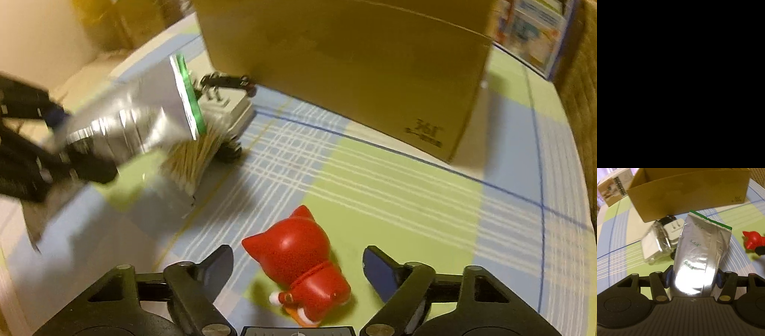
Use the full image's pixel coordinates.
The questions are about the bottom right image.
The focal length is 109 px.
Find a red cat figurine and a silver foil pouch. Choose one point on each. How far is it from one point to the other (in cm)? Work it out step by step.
Red cat figurine: at (754, 239), depth ≈ 20.8 cm
Silver foil pouch: at (702, 248), depth ≈ 13.4 cm
Difference in the image plane ≈ 12.0 cm
Depth difference = 20.8 − 13.4 = 7.4 cm
Straight-line distance = √(difference in the image plane² + depth difference²) = √(12.0² + 7.4²) = 14.1 cm
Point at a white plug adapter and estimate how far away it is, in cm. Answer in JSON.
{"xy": [673, 230], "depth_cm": 25.2}
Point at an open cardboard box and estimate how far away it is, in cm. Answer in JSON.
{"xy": [690, 190], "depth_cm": 24.7}
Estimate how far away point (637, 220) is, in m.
0.318
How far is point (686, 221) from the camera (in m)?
0.153
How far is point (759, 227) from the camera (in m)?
0.271
